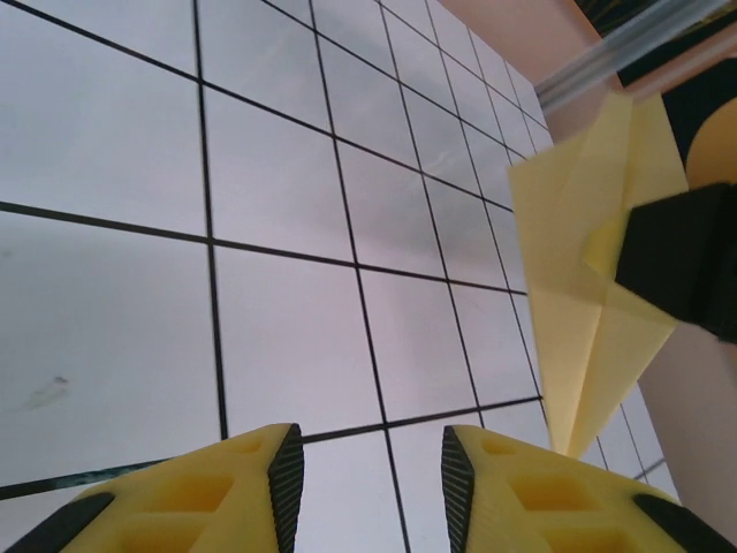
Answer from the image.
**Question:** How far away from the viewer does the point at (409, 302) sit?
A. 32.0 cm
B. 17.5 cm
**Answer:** A

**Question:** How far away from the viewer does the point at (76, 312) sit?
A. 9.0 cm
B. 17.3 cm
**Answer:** B

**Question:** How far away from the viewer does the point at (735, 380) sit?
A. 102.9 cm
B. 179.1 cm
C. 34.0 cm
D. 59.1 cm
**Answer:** D

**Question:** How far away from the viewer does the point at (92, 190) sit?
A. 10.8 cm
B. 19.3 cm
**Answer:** B

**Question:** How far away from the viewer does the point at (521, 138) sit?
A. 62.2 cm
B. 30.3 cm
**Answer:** A

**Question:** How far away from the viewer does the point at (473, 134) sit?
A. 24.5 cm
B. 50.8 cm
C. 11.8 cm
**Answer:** B

